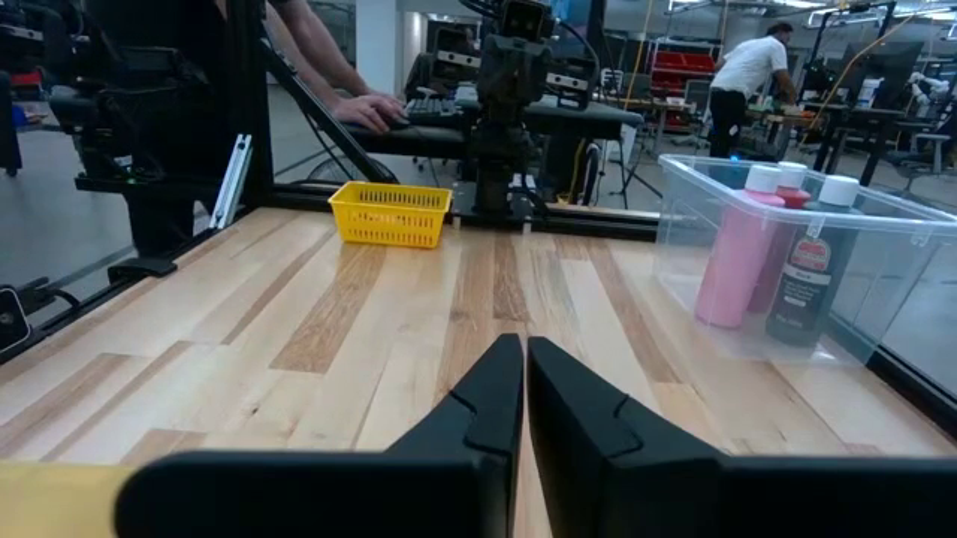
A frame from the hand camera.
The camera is 24.3 cm above the work surface.
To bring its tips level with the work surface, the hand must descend 18.1 cm.
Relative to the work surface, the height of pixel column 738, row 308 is 5.1 cm.
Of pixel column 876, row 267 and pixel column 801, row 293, pixel column 876, row 267 is higher.
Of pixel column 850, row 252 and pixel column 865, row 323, pixel column 865, row 323 is lower.
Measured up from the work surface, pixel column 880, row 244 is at 13.0 cm.
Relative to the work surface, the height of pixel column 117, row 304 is 0.0 cm.
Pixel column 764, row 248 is 11.5 cm above the work surface.
